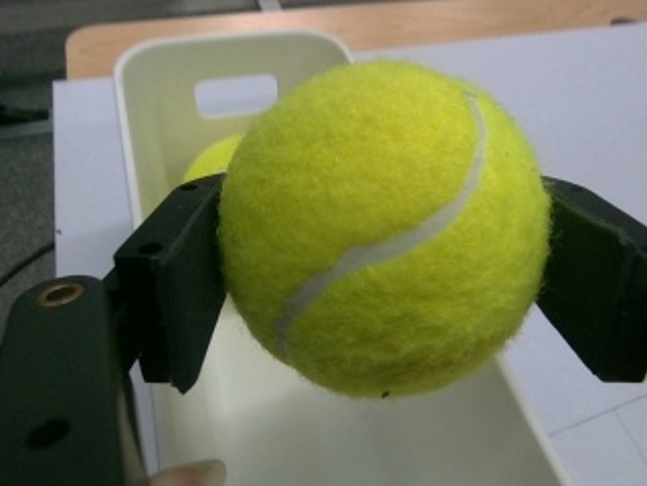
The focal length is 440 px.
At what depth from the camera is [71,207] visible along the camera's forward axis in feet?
0.856

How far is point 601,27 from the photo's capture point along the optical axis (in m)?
0.417

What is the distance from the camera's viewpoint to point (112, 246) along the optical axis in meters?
0.249

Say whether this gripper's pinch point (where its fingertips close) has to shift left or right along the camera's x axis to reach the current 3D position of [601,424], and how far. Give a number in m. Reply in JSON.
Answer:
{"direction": "right", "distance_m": 0.127}

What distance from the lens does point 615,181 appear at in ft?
0.986

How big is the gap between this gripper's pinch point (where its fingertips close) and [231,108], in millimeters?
230

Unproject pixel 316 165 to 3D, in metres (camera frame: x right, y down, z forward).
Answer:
(-0.001, -0.013, 0.076)

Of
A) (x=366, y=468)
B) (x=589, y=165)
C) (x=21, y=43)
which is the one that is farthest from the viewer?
(x=21, y=43)

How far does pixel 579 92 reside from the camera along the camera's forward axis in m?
0.354

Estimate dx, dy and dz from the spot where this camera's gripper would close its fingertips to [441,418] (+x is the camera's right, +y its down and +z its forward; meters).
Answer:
(0.035, 0.072, 0.060)

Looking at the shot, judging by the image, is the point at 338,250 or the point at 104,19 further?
the point at 104,19

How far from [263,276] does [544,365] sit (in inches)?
7.80

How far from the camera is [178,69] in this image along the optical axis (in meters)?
0.203

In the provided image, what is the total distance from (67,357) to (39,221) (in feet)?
3.928

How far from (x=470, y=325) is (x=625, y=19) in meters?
0.571

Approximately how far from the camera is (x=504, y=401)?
12.9 centimetres

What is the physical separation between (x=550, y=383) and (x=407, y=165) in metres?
0.199

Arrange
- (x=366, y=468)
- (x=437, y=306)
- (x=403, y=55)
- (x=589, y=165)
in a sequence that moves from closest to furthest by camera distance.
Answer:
(x=437, y=306), (x=366, y=468), (x=589, y=165), (x=403, y=55)

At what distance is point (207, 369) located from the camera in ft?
0.692

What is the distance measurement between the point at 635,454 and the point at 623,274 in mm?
187

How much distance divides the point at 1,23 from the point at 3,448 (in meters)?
1.916

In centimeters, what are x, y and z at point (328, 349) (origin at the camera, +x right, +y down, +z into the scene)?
(0.1, 1.9, 8.1)

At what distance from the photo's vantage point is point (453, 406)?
157mm

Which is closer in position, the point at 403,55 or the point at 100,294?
the point at 100,294

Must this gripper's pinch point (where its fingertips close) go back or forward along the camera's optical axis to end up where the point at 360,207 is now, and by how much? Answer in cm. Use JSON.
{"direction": "back", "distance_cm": 3.5}

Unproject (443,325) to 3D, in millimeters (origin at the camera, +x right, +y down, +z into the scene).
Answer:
(21, 14, 75)

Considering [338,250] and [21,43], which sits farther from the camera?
[21,43]
